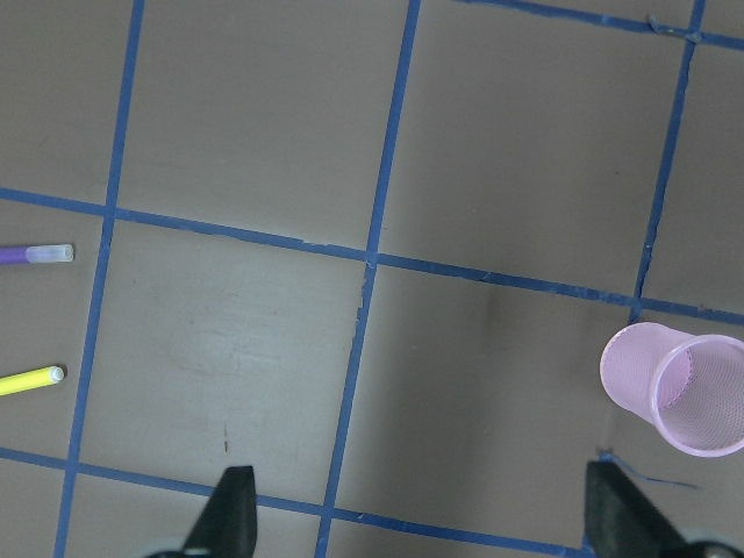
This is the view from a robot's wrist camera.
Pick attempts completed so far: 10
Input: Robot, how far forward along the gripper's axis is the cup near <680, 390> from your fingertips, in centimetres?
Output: 31.3 centimeters
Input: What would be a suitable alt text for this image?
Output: Pink mesh cup and two coloured sticks on a grey surface with blue grid lines.
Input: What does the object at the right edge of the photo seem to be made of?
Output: It seems to be made of painted metal mesh.
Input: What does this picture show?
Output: A pink mesh cup lies on its side on a grey surface marked with a grid of blue lines, with a purple and a yellow marker-like stick at the left edge and dark gripper fingers at the bottom.
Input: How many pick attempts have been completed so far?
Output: 10 pick attempts have been completed.
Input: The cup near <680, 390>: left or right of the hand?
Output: right
